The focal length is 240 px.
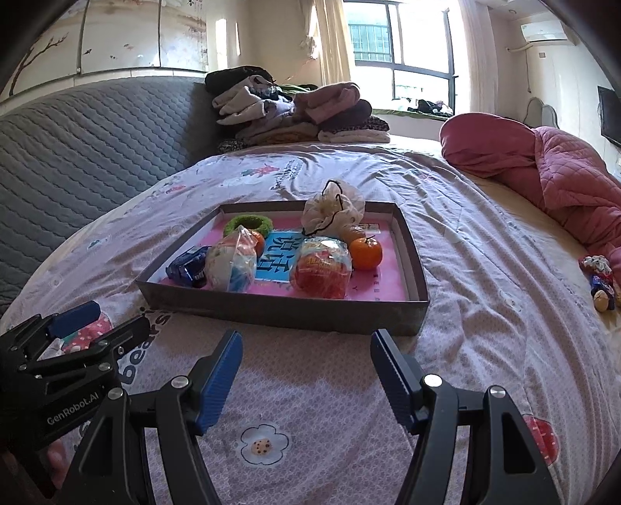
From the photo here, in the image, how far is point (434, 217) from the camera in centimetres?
36.0

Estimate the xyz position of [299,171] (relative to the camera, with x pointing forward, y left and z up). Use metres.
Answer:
(0.602, 0.025, 0.270)

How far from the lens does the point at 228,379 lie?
0.093 m

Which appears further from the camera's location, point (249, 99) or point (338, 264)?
point (249, 99)

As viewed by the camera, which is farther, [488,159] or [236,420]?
[488,159]

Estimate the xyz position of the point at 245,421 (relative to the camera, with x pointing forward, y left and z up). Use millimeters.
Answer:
(134, 42, -101)

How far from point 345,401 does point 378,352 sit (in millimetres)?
66

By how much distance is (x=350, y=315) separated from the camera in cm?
18.2

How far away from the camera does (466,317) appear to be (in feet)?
0.609

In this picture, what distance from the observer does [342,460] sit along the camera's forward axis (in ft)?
0.361

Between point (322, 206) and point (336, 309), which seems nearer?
point (336, 309)

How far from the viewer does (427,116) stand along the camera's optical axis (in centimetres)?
209.7

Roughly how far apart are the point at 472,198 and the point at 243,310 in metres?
0.500

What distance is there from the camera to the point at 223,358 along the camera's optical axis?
9.2 cm

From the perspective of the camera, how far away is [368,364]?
166mm

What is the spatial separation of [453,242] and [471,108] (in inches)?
112.60

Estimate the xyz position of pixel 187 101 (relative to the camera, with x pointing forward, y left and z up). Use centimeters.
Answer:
(93.9, 66.8, 94.2)

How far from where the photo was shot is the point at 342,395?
14.7 centimetres

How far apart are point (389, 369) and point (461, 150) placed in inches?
33.96

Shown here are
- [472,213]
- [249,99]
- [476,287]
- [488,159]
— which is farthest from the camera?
[249,99]

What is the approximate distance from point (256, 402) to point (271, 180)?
20.76 inches

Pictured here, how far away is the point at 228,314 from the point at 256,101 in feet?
4.438

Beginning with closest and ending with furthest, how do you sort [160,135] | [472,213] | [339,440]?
[339,440] → [472,213] → [160,135]
